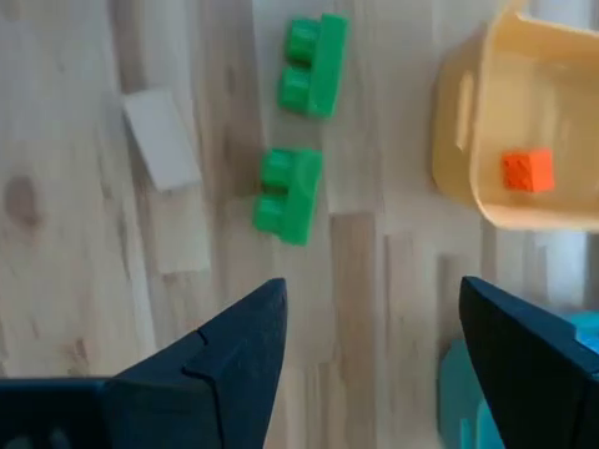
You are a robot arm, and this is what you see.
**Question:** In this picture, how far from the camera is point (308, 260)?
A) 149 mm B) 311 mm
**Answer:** B

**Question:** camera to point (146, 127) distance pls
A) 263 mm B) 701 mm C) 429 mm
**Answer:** A

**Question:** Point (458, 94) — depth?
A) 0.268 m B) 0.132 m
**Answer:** A

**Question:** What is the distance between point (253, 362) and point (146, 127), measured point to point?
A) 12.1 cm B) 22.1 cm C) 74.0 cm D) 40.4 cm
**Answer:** B

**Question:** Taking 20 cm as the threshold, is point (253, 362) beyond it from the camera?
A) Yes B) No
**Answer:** B

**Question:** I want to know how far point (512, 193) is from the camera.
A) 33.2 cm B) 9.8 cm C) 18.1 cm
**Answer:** A

